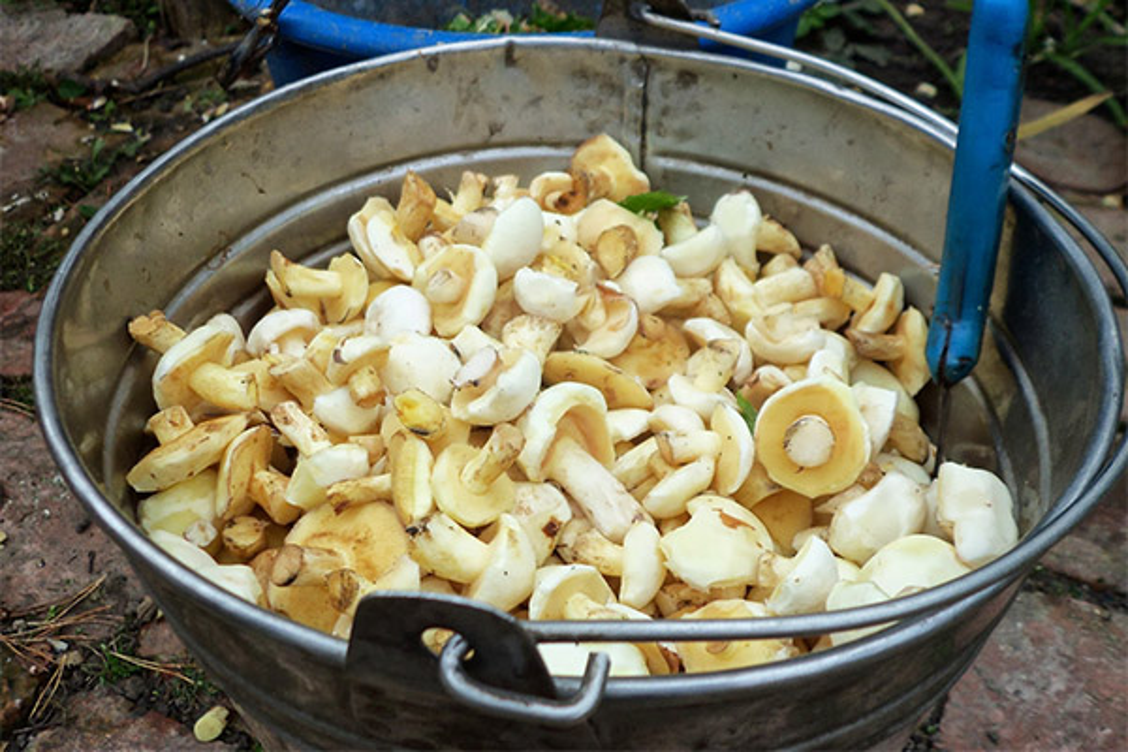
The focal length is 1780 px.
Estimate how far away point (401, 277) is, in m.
0.59
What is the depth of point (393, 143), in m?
0.61
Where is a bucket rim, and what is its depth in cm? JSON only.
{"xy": [546, 632], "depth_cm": 39.7}
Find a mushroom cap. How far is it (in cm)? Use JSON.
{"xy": [837, 423], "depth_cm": 53.0}
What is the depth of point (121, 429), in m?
0.54
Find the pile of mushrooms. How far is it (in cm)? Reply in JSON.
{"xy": [564, 422], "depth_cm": 53.8}
